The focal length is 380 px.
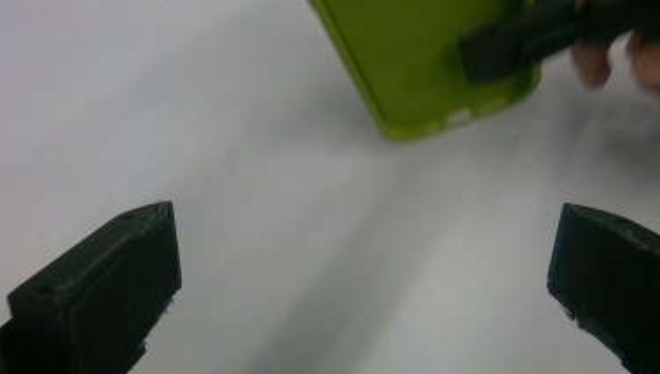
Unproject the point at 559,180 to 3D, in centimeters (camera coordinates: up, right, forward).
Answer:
(0.4, 13.4, 22.0)

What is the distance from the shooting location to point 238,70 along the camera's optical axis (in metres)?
0.23

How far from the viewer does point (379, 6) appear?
147 mm

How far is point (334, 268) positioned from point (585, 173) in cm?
16.3

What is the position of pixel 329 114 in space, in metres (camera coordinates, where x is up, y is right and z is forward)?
(0.042, -0.001, 0.223)

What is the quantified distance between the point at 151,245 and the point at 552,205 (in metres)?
0.21

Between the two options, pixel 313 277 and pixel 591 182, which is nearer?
pixel 313 277

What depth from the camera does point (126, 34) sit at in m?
0.23

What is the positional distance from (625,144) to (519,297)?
0.447ft

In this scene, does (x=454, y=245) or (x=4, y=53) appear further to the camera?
(x=4, y=53)

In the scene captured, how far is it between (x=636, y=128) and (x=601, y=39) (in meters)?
0.15

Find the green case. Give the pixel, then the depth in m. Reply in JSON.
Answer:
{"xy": [414, 60], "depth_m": 0.165}

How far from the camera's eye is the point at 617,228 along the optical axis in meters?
0.07

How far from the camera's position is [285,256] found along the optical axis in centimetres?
18.1

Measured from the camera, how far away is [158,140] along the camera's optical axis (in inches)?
7.95

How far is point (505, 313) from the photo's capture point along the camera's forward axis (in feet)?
0.59

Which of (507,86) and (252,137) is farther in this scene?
(252,137)

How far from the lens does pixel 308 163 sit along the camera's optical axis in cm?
20.6
